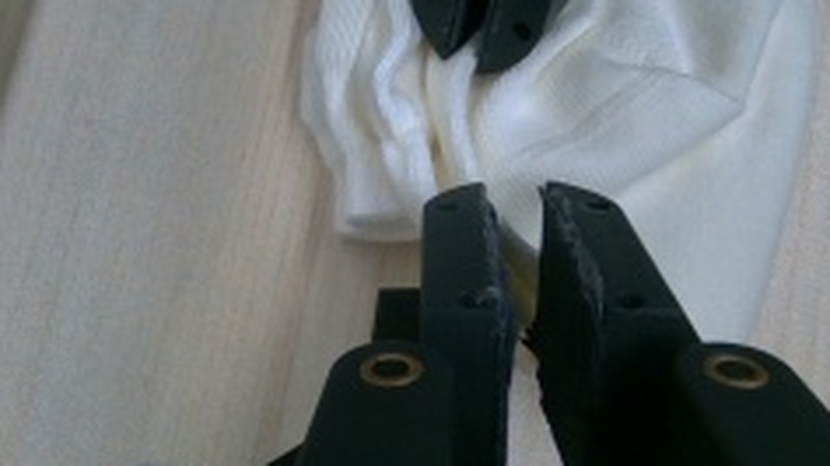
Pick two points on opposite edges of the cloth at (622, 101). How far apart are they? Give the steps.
Physical size ≈ 7.8 cm
Edge pixels: (322, 15), (800, 152)
Size in pixels = √((800 − 322)² + (152 − 15)²) = 497 px
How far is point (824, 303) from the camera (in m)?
0.14
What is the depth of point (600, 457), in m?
0.07
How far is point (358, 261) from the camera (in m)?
0.13
